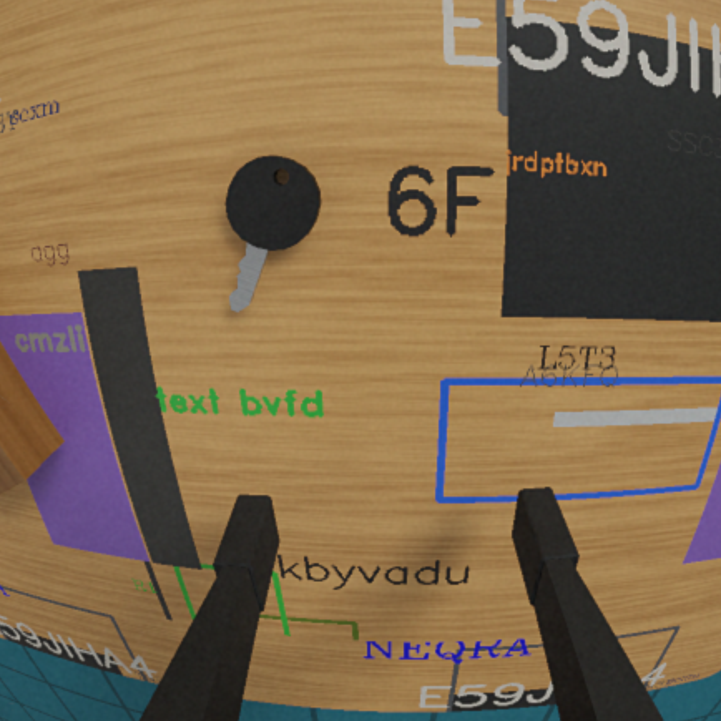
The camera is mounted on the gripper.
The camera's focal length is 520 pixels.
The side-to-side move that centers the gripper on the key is 31 millimeters left.
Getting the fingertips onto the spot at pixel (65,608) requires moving 153 millimeters left, 98 millimeters down and 27 millimeters forward.
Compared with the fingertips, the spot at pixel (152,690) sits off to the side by 125 millimeters left.
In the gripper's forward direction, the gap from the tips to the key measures 23 millimeters.
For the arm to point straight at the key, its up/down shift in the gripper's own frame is 73 millimeters up.
